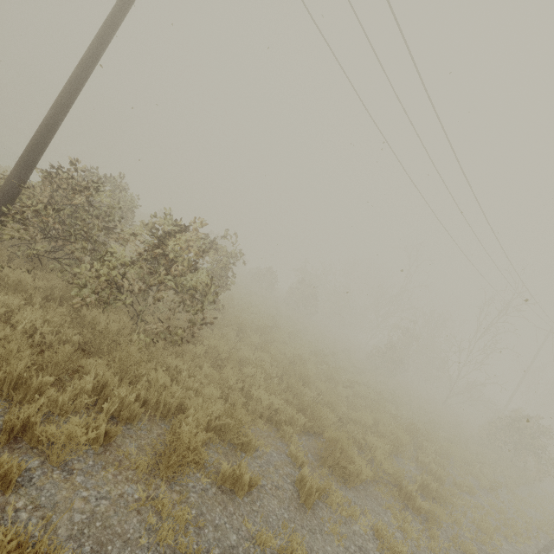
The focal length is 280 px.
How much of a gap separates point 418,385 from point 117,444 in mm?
28572

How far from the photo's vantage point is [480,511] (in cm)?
772

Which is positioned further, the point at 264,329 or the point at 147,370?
the point at 264,329

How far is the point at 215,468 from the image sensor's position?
3.91m

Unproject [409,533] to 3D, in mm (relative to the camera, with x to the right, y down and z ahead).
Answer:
(2337, 4513, 4871)

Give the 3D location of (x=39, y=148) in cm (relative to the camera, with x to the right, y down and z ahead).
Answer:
(-469, -254, 547)

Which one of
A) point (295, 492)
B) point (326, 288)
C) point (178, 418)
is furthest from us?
point (326, 288)

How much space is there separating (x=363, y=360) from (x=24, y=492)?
22.0 metres

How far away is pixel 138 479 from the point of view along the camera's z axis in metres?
3.16

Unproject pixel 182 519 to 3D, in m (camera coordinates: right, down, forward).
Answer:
(-1.01, 2.59, 2.95)

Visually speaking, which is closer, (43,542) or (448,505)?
(43,542)

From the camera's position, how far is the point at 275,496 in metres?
4.05

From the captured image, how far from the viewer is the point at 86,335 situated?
15.7 ft

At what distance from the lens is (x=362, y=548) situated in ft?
13.3

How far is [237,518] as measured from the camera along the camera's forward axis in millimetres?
3389

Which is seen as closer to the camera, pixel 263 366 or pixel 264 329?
pixel 263 366

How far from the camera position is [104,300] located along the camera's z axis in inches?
225

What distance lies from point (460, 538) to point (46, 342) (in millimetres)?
8915

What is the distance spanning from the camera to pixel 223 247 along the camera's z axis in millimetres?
10000

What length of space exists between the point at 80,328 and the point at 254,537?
172 inches

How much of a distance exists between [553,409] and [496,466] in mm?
34755

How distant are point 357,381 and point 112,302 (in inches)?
399

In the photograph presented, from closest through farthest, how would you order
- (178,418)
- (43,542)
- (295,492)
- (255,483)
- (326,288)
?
(43,542) < (255,483) < (178,418) < (295,492) < (326,288)
